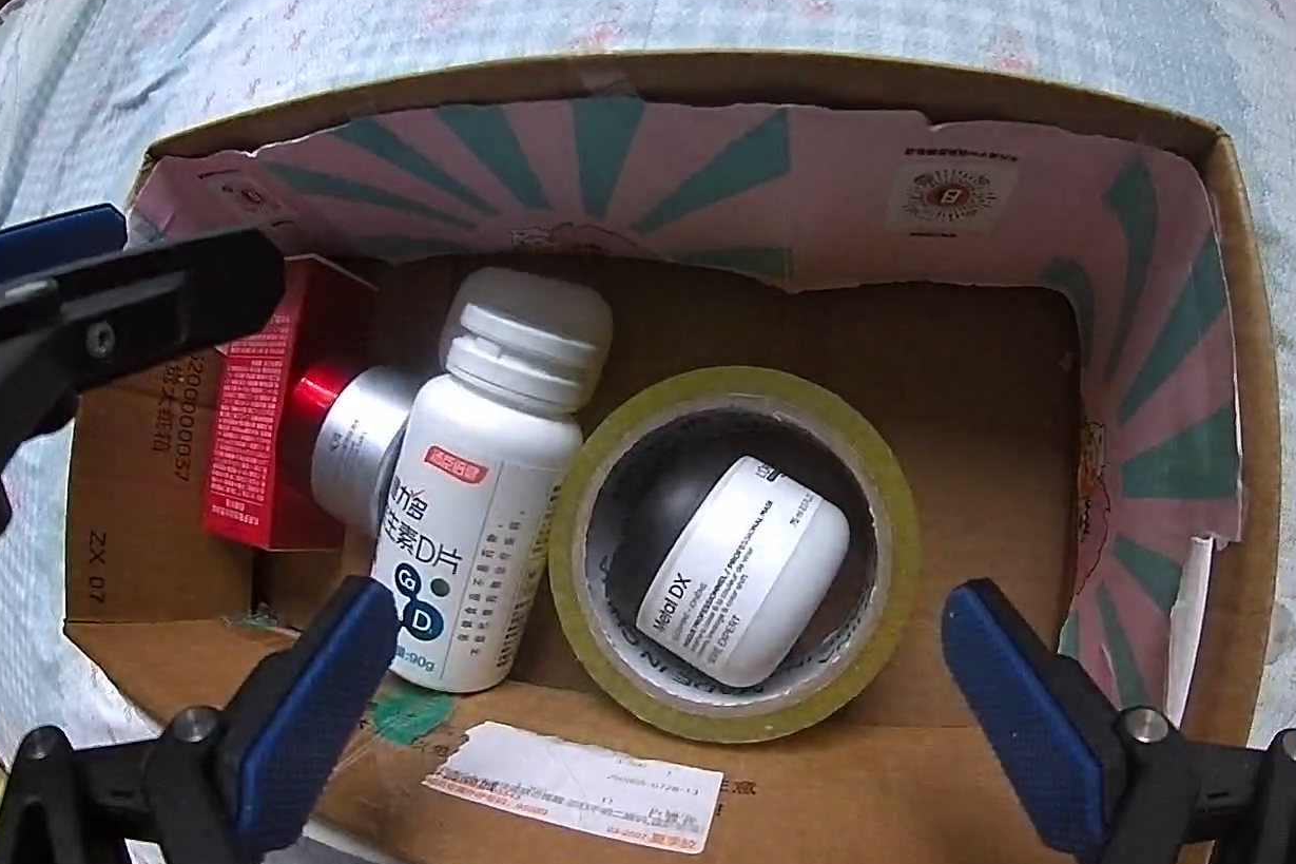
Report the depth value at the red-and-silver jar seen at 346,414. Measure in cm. It's roughly 17.3 cm from the lens.
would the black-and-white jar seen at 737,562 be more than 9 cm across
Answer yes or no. No
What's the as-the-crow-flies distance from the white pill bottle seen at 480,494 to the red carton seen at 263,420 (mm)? Best guess: 100 mm.
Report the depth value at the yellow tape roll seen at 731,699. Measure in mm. Approximately 151 mm.
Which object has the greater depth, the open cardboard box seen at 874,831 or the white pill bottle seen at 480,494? Looks like the white pill bottle.
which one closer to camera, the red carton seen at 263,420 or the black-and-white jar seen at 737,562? The black-and-white jar, it seems.
